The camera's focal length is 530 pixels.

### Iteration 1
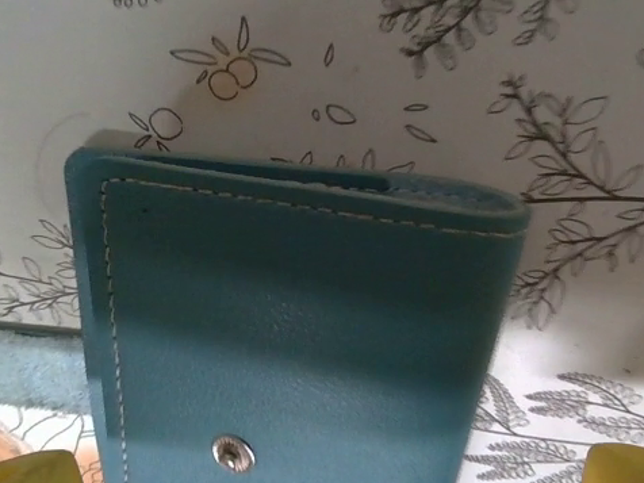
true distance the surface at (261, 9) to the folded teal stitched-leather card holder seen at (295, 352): 0.056 m.

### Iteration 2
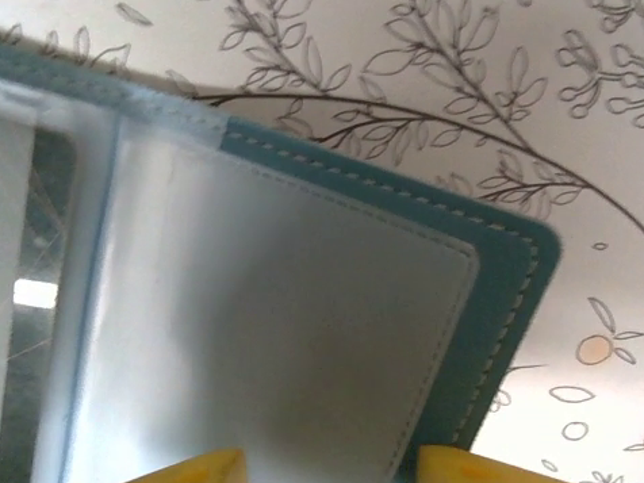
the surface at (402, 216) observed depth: 0.086 m.
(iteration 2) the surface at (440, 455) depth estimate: 0.083 m.
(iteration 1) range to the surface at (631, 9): 0.082 m.
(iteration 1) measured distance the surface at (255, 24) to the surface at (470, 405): 0.072 m.
